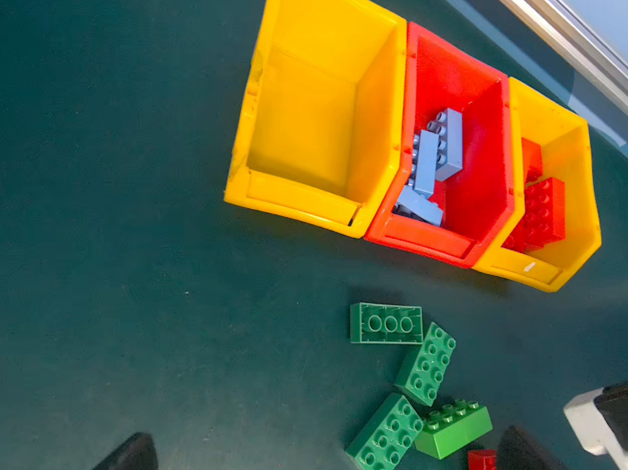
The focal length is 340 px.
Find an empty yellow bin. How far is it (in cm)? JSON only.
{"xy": [317, 103], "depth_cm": 33.8}
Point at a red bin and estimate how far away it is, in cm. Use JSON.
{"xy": [473, 170], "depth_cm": 34.9}
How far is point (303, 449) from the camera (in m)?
0.265
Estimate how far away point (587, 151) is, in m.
0.377
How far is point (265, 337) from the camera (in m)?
0.272
